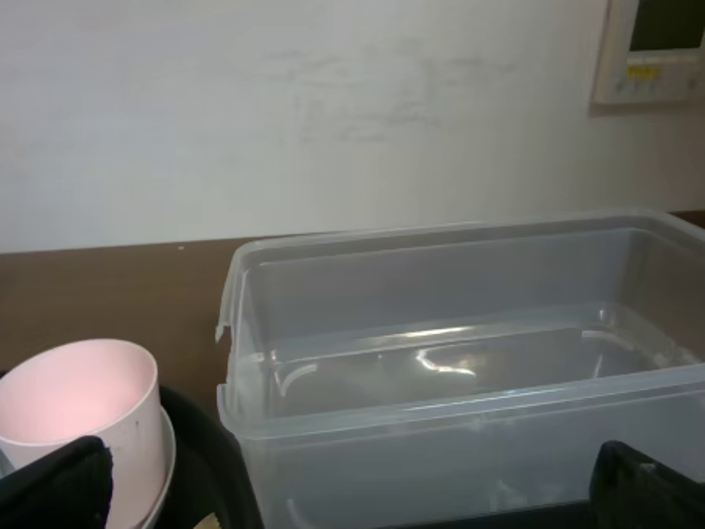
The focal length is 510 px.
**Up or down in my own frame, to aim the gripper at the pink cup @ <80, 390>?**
down

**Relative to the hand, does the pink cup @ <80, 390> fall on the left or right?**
left

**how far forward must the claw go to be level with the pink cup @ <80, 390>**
roughly 15.3 cm

